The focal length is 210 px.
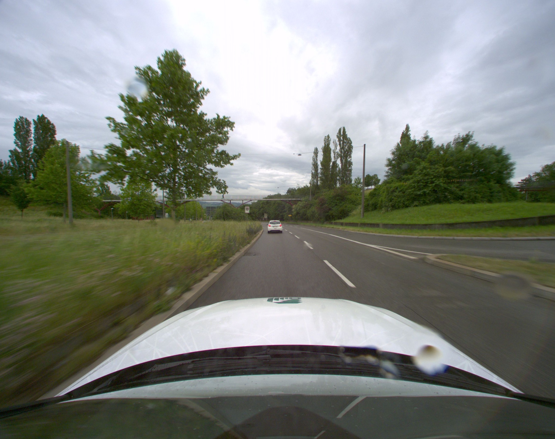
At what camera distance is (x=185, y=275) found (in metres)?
4.26

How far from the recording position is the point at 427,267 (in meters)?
6.39

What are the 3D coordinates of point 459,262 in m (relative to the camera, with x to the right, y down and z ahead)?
(5.31, 1.30, 6.19)

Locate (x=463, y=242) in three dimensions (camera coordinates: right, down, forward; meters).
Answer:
(10.14, 1.33, 11.60)

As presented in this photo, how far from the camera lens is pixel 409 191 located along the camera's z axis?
78.1 ft

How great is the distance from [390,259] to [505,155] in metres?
25.2

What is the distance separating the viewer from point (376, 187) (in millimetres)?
31878

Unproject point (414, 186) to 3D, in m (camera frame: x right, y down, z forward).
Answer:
(15.04, -3.50, 23.38)

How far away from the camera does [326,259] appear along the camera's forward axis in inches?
312

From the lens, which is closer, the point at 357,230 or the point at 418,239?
the point at 418,239

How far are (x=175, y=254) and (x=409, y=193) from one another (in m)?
26.1

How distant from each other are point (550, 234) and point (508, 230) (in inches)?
65.2

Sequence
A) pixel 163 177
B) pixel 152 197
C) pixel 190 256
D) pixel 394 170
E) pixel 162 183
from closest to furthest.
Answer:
pixel 190 256 → pixel 163 177 → pixel 162 183 → pixel 394 170 → pixel 152 197

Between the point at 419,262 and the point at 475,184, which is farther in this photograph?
the point at 475,184

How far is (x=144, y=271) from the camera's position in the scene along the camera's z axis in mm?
3497

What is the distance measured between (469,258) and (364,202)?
90.0ft

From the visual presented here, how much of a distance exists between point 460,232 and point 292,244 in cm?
1157

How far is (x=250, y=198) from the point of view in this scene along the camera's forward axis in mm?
67145

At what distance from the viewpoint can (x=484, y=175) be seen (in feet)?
72.2

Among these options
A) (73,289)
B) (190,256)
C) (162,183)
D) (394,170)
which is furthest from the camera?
(394,170)

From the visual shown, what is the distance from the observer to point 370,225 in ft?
77.0

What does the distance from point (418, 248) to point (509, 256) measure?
294cm

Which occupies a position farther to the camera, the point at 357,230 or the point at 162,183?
the point at 357,230
